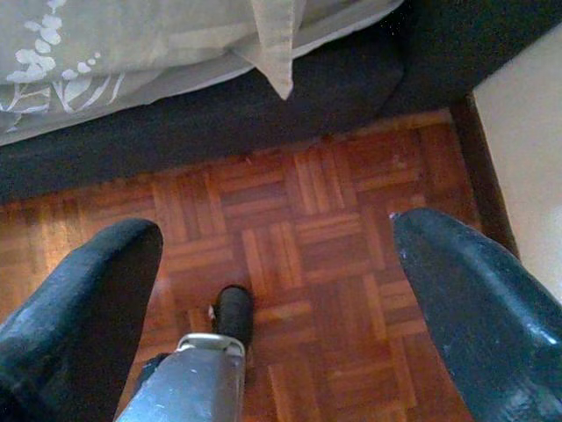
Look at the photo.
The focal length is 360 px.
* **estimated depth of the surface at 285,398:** 0.664 meters
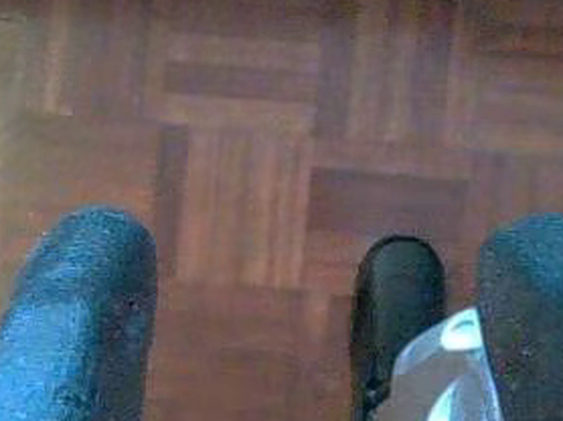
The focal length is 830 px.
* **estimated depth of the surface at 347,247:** 0.687 meters
